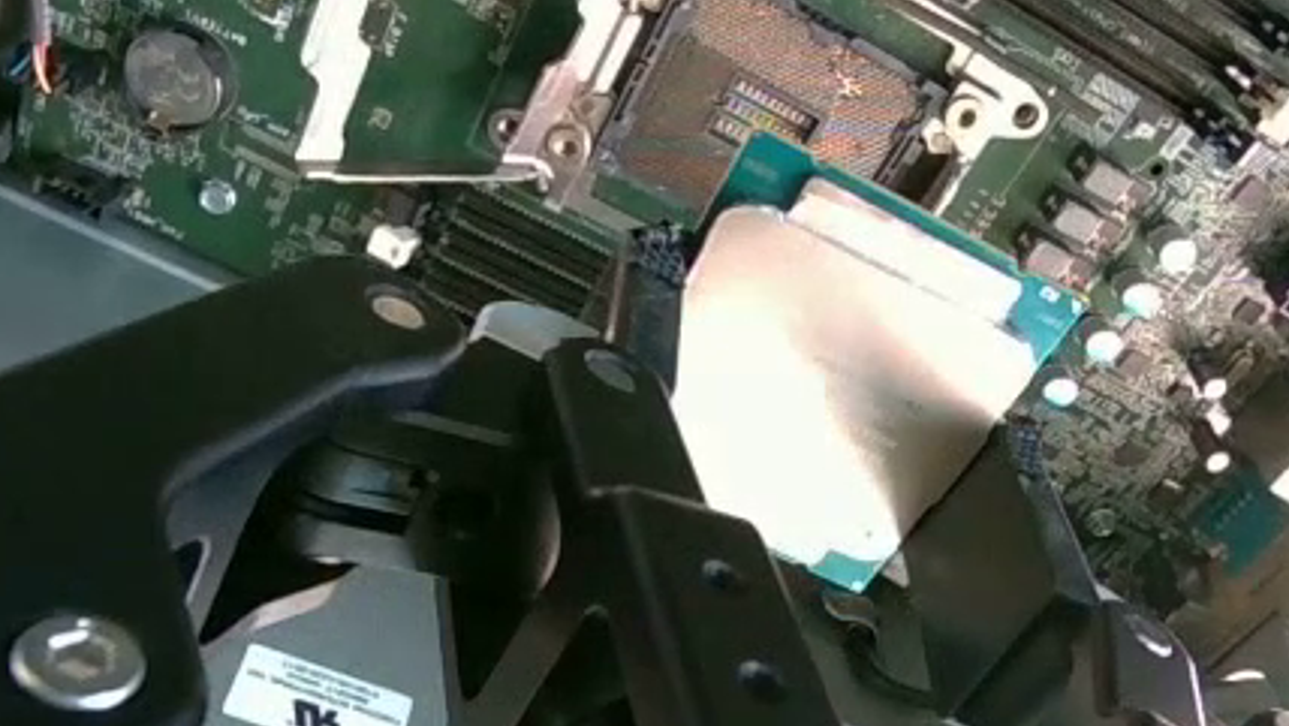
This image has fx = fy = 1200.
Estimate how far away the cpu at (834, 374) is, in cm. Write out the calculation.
Real size ≈ 4.3 cm
Opposite edges: (681, 287), (974, 454)
Apparent size = √((974 - 681)² + (454 - 287)²) = 337 px
Distance = focal length × real size / apparent size = 1200 × 4.3 / 337 = 15.3 cm
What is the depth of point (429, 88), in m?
0.252
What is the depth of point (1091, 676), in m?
0.117
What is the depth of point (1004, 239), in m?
0.266
